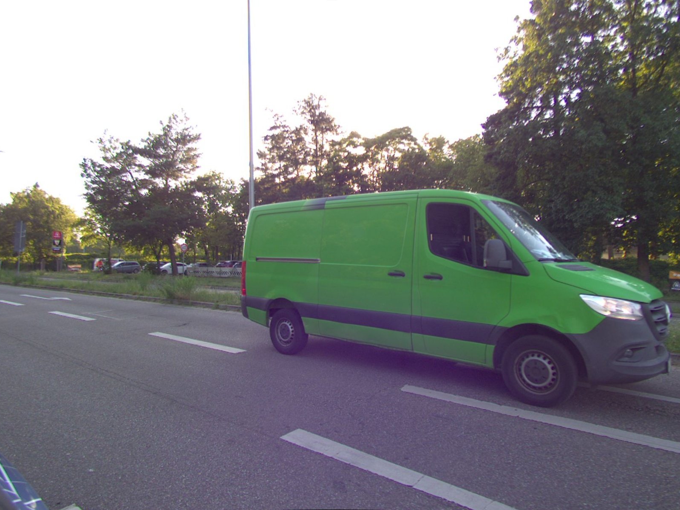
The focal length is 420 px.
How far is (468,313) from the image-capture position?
4618 mm

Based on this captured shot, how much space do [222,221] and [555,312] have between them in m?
56.7

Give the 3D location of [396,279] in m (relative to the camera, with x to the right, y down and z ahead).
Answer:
(0.70, 0.29, 5.21)

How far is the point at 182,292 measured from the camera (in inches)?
546

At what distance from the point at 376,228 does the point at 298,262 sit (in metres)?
1.42

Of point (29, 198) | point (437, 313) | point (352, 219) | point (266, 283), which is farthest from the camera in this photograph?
point (29, 198)

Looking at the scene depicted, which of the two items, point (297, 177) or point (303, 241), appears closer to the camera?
point (303, 241)

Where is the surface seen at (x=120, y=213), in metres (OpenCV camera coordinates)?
(-18.89, -3.43, 36.31)

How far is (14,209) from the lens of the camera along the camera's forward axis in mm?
66088

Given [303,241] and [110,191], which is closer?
[303,241]

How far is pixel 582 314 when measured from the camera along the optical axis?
4.09m

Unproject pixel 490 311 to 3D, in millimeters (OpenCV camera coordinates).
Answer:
(1580, 578, 4469)

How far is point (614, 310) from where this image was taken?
429 centimetres

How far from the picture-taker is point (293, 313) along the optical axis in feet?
20.4

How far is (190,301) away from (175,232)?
985 inches

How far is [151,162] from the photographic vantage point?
3800 centimetres

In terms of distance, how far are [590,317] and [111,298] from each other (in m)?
17.3

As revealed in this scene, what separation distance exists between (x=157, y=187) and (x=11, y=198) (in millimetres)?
47429

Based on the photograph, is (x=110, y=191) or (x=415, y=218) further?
(x=110, y=191)

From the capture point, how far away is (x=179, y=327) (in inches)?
379

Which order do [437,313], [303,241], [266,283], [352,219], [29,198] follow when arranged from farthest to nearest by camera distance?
[29,198] > [266,283] > [303,241] > [352,219] > [437,313]

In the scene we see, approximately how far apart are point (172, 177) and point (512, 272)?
3805 cm

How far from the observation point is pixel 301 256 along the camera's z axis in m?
6.30
